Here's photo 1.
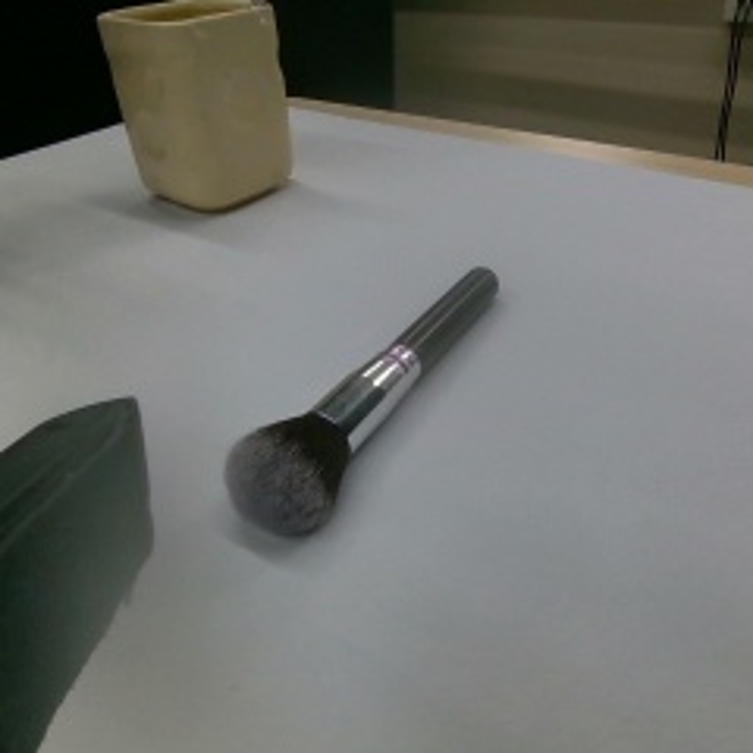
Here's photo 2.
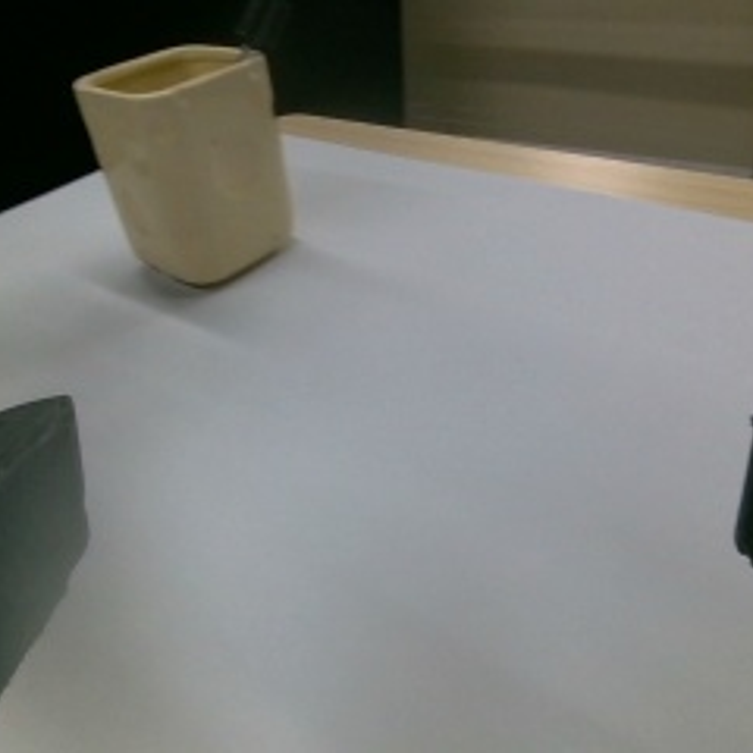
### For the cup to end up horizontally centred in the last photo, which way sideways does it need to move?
Right

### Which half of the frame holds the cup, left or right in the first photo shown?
Left

